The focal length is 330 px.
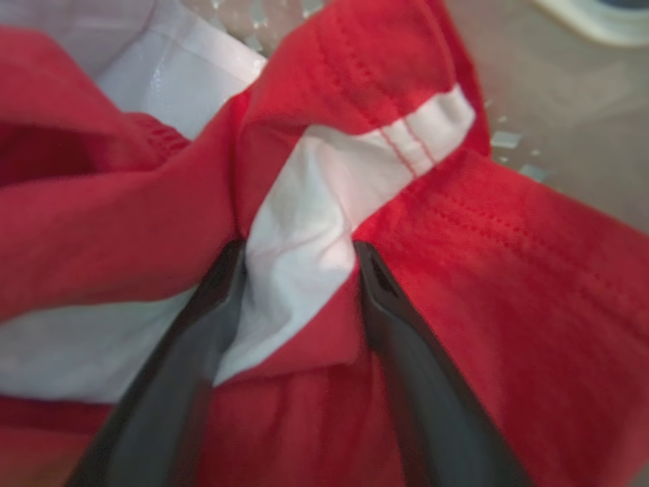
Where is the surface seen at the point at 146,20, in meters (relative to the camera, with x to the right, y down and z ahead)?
(-0.055, -0.070, 0.093)

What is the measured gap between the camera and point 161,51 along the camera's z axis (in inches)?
3.97

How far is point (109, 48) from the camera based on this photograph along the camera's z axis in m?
0.09

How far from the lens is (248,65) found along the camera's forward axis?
0.11 m

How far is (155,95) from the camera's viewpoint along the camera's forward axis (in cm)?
10.6

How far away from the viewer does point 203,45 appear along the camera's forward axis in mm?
103

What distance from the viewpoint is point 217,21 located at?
0.10 metres

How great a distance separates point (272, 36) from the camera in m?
0.10

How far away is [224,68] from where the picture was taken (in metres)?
0.11

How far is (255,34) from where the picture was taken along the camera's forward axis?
0.327ft
